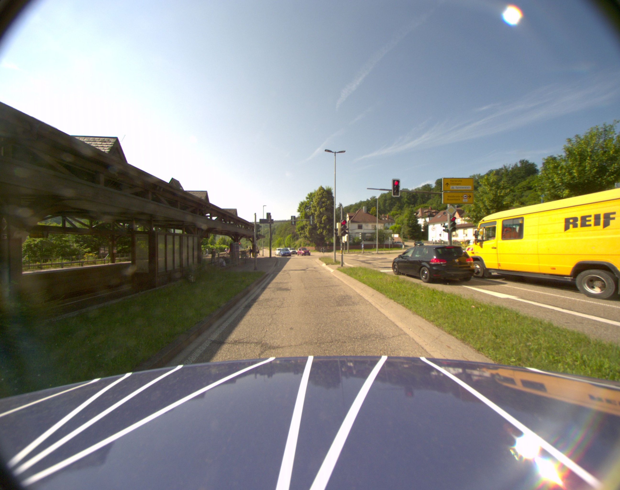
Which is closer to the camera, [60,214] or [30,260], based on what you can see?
[60,214]

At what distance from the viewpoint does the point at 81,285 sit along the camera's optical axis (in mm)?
12004

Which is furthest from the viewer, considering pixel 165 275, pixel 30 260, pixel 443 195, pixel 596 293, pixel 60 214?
pixel 30 260

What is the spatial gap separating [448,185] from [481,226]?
8586 mm

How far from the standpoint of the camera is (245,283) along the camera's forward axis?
8.74 meters

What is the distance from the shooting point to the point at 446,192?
52.9 feet

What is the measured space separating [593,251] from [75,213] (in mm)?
14919

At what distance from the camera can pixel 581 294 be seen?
229 inches

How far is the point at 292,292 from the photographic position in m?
7.87

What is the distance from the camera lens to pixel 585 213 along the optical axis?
5741mm

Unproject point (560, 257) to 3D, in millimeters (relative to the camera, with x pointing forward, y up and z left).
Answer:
(6242, -281, -7149)

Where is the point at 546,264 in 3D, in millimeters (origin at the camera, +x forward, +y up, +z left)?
(6621, -506, -7163)

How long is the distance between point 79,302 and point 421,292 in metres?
12.3

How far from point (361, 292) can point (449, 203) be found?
42.7 feet

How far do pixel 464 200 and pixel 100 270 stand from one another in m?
30.7

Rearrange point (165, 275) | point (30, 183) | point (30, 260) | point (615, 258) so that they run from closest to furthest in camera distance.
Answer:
point (30, 183)
point (615, 258)
point (165, 275)
point (30, 260)

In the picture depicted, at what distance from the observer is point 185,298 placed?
6.74 meters

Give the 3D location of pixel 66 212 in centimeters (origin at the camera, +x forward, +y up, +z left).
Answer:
(645, 104, 724)

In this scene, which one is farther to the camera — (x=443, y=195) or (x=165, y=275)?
(x=443, y=195)

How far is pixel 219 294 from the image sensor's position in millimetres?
7106

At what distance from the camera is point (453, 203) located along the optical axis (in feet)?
52.7

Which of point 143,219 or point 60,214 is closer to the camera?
point 60,214

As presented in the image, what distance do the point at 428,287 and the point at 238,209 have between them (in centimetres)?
2722
